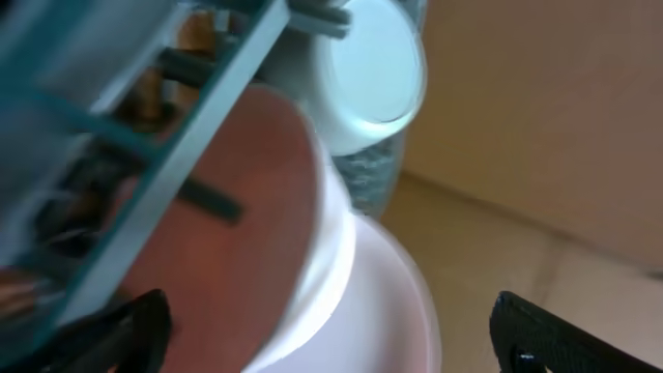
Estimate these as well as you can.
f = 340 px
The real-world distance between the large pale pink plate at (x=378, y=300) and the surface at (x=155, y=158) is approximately 0.184 metres.
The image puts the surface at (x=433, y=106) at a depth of 0.534 metres.
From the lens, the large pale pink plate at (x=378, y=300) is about 0.224 metres away.
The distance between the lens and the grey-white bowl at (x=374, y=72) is 0.212 metres.
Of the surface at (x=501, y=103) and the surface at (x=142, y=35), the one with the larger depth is the surface at (x=501, y=103).
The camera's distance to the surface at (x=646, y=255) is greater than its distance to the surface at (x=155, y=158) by 0.528 metres.
